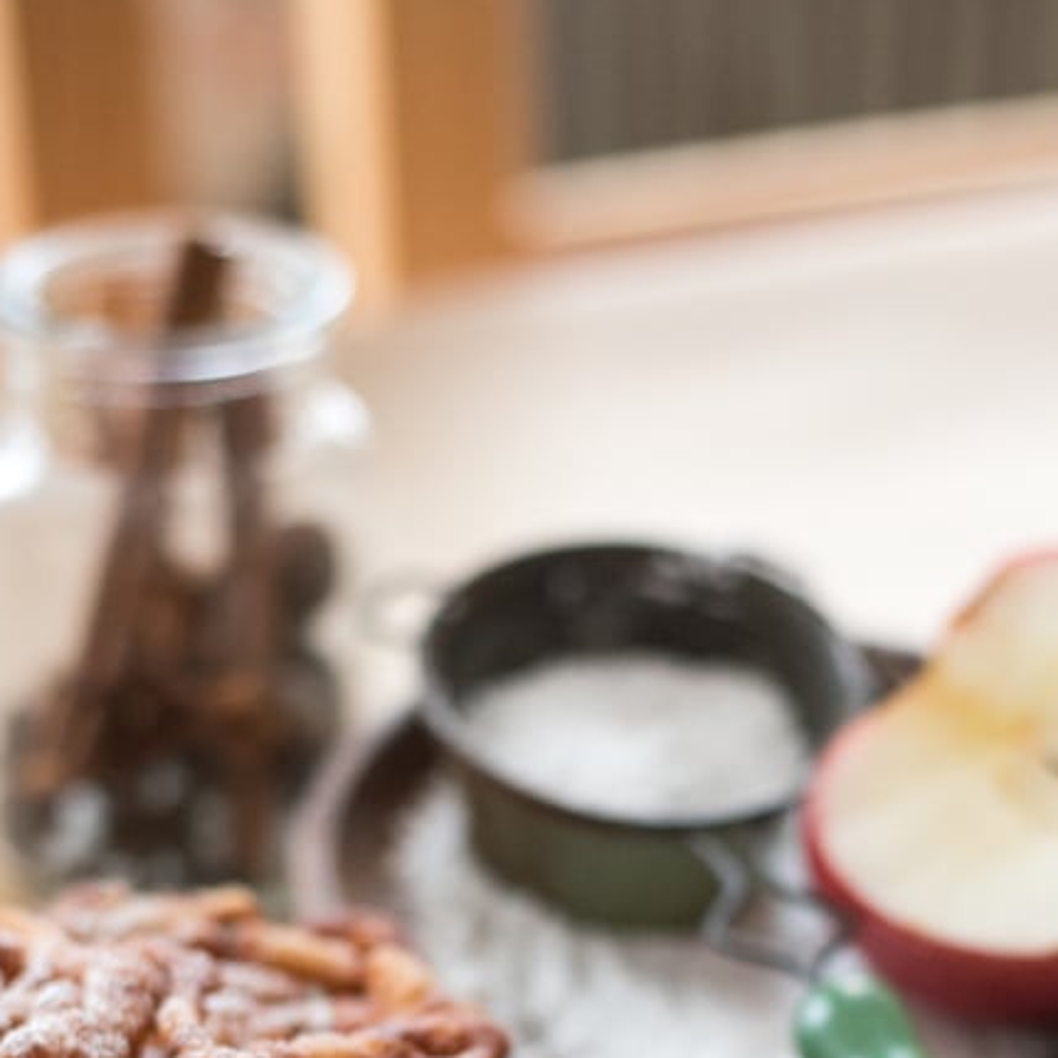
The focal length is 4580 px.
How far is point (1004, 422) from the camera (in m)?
0.903
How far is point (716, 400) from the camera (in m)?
0.916
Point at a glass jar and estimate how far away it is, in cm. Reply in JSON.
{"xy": [161, 543], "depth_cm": 71.8}
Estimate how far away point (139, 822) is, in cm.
72.5
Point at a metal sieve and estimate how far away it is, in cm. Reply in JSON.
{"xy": [723, 891], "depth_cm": 67.3}
